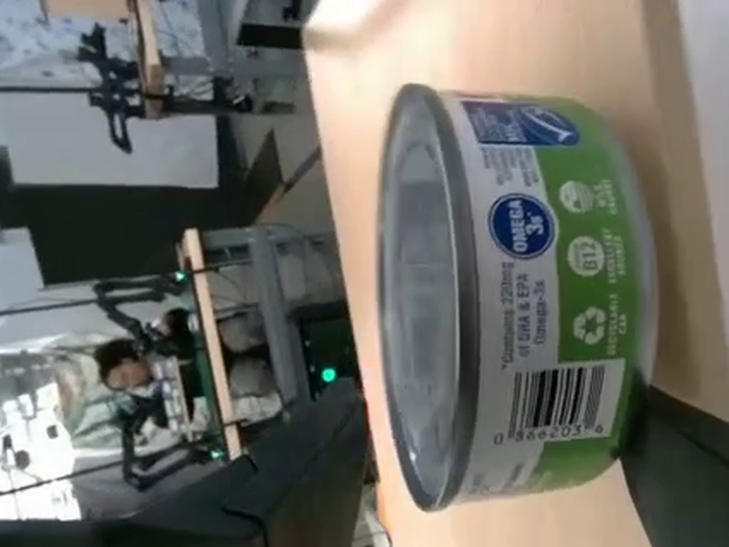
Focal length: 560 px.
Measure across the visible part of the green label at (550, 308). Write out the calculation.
Physical size ≈ 7.2 cm
Edges: (543, 99), (557, 485)
Apparent size = √((557 - 543)² + (485 - 99)²) = 386 px
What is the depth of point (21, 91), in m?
2.990
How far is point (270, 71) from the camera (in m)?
3.156
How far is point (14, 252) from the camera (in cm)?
301.1
